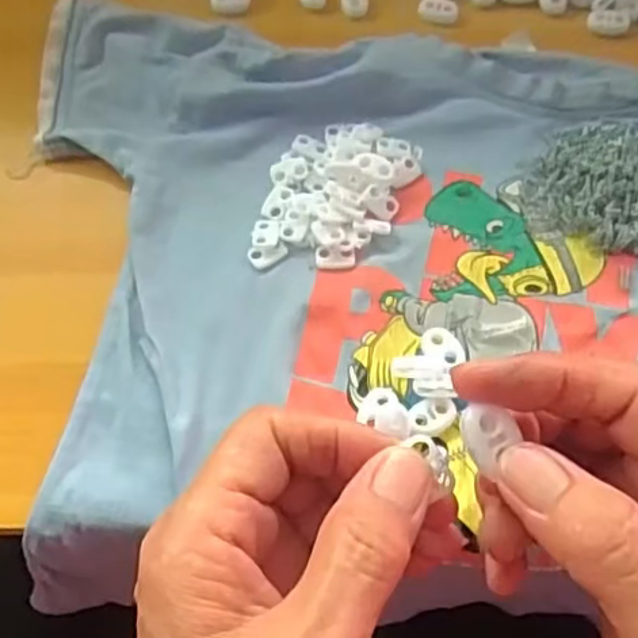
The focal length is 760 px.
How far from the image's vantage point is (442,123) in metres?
0.394

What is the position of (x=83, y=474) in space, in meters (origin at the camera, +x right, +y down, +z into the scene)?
(-0.096, 0.064, 0.306)

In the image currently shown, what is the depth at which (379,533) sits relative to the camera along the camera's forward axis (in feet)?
0.609

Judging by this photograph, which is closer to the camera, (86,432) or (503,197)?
(86,432)

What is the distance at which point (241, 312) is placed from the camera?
0.344 metres

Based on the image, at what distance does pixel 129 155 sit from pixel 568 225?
0.218m

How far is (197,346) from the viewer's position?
334 mm

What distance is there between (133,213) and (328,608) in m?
0.244

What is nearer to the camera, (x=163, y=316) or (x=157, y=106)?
(x=163, y=316)

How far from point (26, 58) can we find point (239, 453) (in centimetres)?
32.3

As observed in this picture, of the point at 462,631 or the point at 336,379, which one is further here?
the point at 462,631

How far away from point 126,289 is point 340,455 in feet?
0.572

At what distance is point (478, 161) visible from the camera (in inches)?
15.25

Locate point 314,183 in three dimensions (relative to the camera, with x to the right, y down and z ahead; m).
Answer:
(-0.002, -0.067, 0.374)

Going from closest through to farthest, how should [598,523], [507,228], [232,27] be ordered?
[598,523] < [507,228] < [232,27]

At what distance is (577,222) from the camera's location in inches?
14.35

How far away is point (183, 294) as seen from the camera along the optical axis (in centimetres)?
34.7

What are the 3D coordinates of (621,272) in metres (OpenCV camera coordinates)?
(0.140, -0.021, 0.356)

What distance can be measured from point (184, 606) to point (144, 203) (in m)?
0.232

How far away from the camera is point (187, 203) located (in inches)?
14.51

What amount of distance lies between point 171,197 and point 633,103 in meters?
0.241

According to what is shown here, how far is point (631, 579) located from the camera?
0.176 metres

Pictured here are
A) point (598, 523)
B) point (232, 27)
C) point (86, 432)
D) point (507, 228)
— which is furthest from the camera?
point (232, 27)
